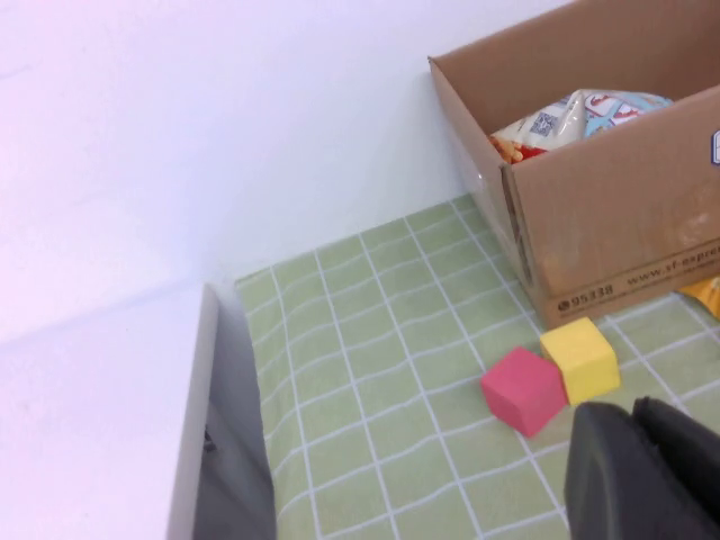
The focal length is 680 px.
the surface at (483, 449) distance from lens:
457 mm
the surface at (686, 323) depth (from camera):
482 mm
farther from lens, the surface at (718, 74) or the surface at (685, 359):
the surface at (718, 74)
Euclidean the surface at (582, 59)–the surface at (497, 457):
352 mm
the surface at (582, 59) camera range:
588 mm
